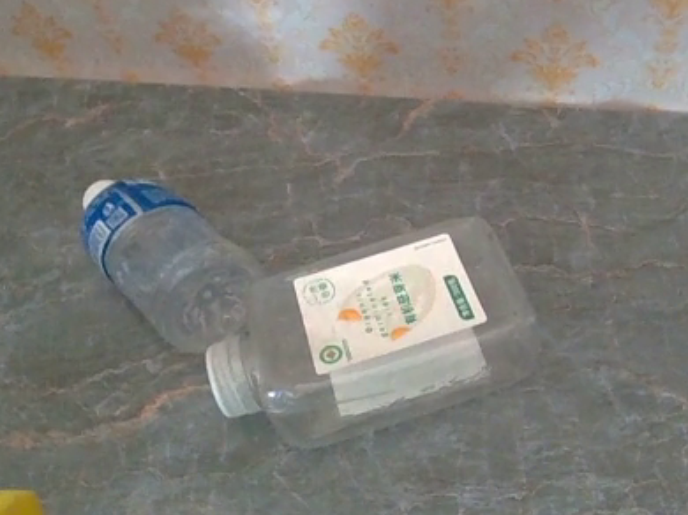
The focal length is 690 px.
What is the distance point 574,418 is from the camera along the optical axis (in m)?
0.346

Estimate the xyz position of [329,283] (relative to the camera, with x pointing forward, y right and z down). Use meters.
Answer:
(0.360, -0.007, 0.013)

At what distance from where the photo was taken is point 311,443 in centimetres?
35.2

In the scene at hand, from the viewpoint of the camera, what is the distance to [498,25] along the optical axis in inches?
18.23

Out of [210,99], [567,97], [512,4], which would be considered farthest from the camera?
[210,99]

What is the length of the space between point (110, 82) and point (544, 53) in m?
0.362

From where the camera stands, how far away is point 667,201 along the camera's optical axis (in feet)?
1.381

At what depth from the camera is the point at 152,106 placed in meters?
0.570

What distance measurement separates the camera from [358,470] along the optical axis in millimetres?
351

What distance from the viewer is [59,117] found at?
582 mm

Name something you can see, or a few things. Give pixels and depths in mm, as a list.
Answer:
- blue-labelled bottle (163, 258): 369 mm
- flat-sided bottle (390, 332): 337 mm

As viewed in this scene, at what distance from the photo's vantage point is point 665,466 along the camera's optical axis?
32.3cm

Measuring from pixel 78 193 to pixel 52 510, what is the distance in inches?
9.41

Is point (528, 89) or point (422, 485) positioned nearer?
point (422, 485)

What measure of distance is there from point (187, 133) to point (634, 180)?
1.078ft

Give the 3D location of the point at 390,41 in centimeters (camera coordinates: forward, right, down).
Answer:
(50.0, 3.4, -15.7)

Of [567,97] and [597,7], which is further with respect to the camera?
[567,97]

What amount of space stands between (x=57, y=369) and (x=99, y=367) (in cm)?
2.7
